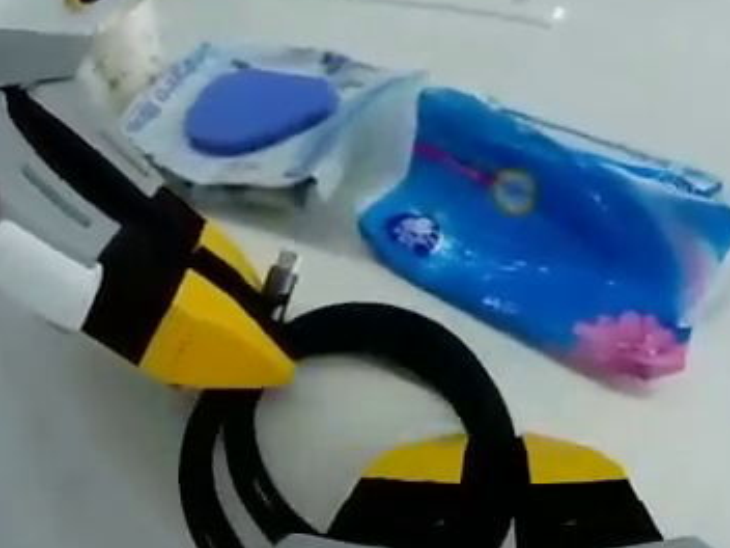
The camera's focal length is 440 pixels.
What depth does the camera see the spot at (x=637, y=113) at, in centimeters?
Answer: It's about 19.0 centimeters away.
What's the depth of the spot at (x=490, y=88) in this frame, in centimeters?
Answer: 22.5 centimeters.
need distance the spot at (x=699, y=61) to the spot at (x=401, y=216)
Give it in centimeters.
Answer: About 24.3 centimeters, straight-line.
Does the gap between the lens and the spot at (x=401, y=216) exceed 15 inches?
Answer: no
